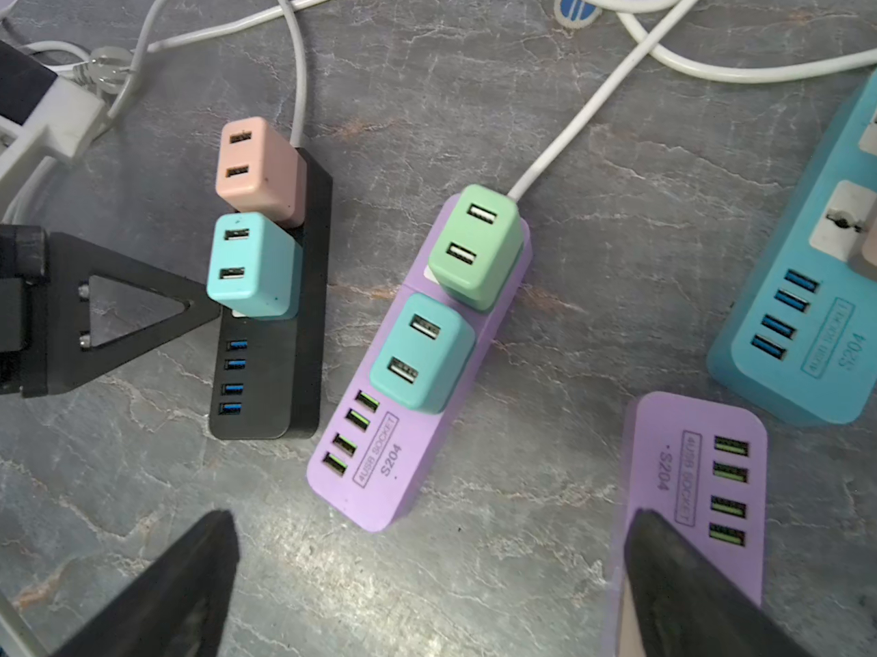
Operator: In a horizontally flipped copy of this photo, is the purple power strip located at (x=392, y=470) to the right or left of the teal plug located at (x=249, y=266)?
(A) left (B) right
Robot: A
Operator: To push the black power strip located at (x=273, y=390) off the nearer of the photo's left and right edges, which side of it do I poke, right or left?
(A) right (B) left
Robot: A
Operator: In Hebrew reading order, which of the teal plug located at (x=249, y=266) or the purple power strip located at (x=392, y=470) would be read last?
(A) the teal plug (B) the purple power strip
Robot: A
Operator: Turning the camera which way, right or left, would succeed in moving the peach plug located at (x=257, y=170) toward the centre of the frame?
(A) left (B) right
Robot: A
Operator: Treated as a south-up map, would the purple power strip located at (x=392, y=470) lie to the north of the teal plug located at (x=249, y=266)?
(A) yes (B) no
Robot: A
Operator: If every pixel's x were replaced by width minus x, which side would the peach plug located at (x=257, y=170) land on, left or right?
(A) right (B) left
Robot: A
